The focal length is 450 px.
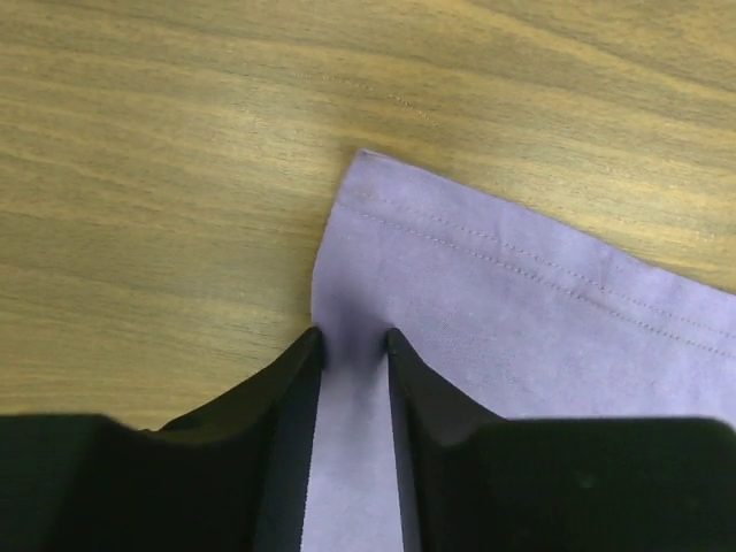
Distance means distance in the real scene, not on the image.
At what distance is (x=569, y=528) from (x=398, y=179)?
0.12 metres

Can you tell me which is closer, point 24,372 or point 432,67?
point 432,67

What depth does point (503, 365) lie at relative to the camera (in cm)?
15.3

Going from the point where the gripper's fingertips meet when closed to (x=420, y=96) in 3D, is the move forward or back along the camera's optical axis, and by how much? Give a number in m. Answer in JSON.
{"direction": "back", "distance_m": 0.019}

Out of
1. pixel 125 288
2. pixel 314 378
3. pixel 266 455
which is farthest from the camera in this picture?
pixel 125 288

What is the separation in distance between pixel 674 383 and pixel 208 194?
0.557 ft

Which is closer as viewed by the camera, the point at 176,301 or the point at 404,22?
the point at 404,22

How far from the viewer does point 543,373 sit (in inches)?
6.08

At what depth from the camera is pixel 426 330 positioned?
14.8cm

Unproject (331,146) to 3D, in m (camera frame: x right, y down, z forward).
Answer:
(-0.012, -0.040, 0.134)

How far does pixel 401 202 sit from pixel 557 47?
0.202 ft

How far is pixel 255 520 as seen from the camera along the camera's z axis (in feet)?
0.22

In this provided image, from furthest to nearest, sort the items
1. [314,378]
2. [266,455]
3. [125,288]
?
[125,288], [314,378], [266,455]

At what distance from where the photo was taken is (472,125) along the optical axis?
0.13 m

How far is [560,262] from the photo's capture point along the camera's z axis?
0.465 feet

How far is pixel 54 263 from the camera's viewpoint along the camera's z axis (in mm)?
144

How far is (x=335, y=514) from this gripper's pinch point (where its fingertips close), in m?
0.07

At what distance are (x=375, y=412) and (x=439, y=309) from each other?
43 mm

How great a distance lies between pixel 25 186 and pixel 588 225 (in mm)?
175

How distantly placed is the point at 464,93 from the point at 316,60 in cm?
4.3

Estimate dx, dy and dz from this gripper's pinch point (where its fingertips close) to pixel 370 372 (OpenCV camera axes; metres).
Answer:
(0.006, 0.012, 0.003)

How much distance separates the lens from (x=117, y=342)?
153 millimetres

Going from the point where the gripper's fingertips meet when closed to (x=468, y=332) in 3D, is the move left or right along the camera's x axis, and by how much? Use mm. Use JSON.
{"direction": "right", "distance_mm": 39}

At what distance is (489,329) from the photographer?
0.489ft

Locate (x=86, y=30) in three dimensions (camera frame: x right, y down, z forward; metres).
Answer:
(-0.079, -0.070, 0.124)

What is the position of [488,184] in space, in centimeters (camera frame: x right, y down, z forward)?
(3.6, -3.0, 13.8)

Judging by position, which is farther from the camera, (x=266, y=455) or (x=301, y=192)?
(x=301, y=192)
